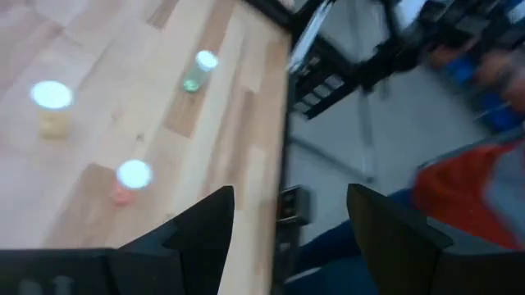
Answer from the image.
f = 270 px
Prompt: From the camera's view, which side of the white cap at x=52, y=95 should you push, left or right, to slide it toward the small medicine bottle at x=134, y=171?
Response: left

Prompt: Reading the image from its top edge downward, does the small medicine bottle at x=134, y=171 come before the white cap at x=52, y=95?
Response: no

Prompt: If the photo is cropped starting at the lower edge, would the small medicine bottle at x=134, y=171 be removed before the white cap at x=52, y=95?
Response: yes

